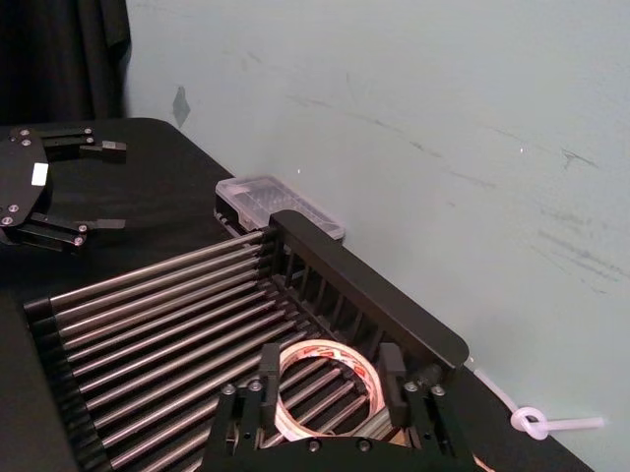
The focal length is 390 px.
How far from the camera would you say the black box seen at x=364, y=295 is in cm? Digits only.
31

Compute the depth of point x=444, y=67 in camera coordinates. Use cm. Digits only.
32

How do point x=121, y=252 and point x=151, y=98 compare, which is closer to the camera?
point x=121, y=252

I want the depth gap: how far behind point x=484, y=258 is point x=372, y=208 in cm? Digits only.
9

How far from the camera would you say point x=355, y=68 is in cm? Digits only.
39

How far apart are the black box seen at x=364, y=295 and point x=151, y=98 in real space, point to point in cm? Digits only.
73

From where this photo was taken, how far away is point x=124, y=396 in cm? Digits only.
29

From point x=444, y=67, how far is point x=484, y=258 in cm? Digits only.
16

